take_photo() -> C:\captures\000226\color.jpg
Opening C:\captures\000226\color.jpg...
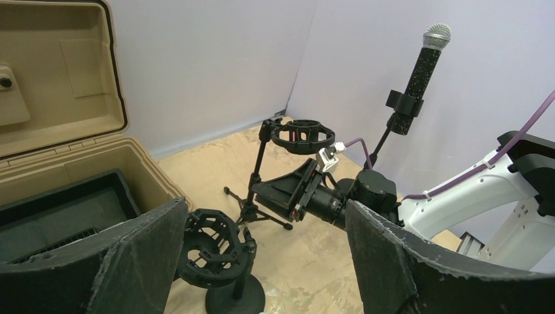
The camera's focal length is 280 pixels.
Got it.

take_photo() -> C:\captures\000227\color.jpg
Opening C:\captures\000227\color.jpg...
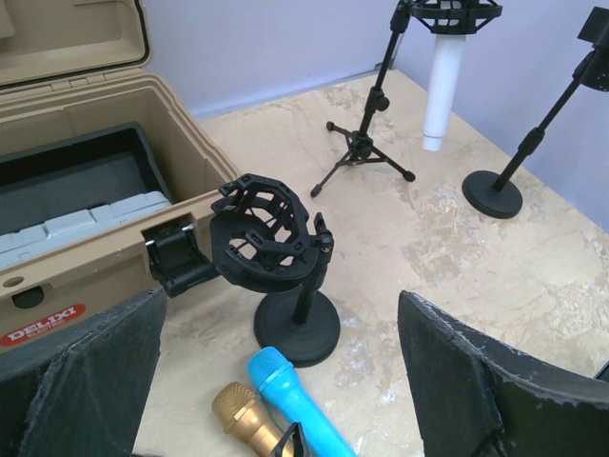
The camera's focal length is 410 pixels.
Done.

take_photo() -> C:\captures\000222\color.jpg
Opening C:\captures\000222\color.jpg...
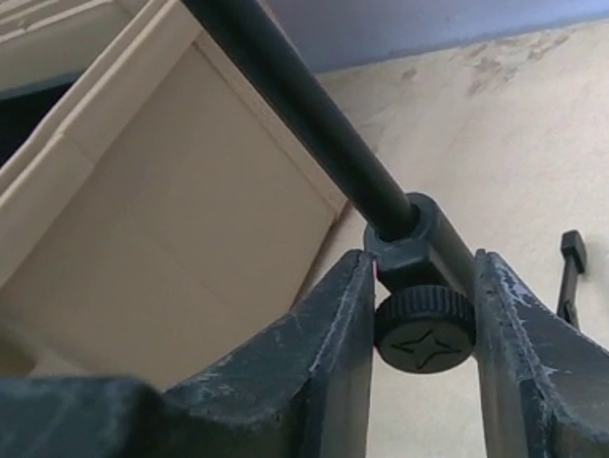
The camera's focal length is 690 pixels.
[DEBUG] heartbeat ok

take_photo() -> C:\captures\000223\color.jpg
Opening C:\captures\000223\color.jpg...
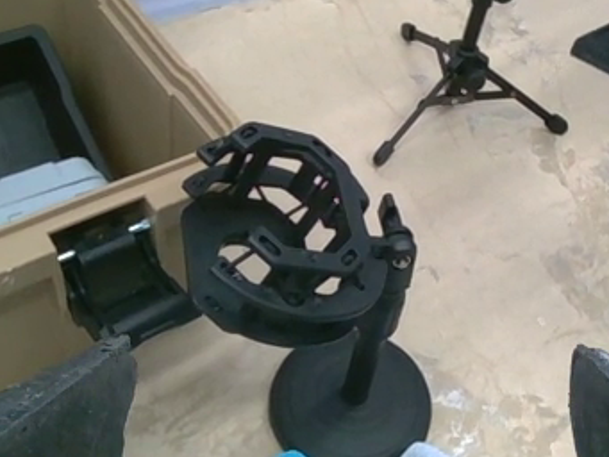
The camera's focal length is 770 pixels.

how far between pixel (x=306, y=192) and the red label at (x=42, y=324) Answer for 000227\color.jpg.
Pixel (x=306, y=192) and the red label at (x=42, y=324) sit about 412 mm from each other.

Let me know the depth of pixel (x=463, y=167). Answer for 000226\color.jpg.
The camera is separated from pixel (x=463, y=167) by 758 mm.

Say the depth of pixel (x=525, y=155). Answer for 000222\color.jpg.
Pixel (x=525, y=155) is at a depth of 374 mm.

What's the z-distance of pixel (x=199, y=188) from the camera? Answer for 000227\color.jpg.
Pixel (x=199, y=188) is at a depth of 502 mm.

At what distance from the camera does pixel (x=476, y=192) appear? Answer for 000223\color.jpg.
The z-distance from the camera to pixel (x=476, y=192) is 660 mm.

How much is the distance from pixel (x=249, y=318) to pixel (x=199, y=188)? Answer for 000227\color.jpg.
The estimated distance from pixel (x=199, y=188) to pixel (x=249, y=318) is 175 mm.

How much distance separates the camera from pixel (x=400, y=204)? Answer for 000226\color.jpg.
The camera is separated from pixel (x=400, y=204) by 483 mm.

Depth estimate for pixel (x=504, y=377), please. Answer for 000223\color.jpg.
The z-distance from the camera to pixel (x=504, y=377) is 546 mm.

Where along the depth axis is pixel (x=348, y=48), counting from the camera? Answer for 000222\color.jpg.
Relative to the camera, pixel (x=348, y=48) sits at a depth of 584 mm.

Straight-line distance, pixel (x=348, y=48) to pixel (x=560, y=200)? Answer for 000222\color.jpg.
The vector from pixel (x=348, y=48) to pixel (x=560, y=200) has a length of 298 mm.

